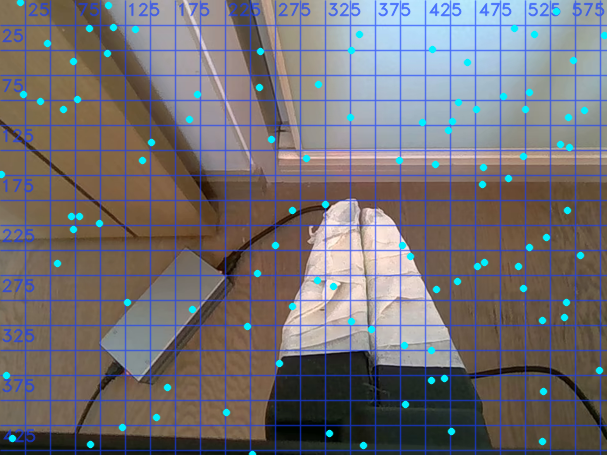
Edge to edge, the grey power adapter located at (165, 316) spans 10.7 centimeters.
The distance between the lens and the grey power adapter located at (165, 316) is 65.9 centimeters.
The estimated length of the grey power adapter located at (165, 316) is 20.7 centimeters.
